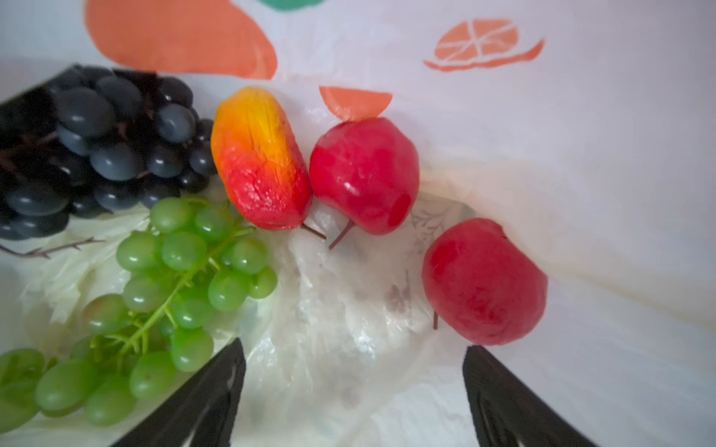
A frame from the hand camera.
you're the gripper. is the red fruit seen at <486, 286> less than 5.3 cm from your fingertips? (Y/N)
N.

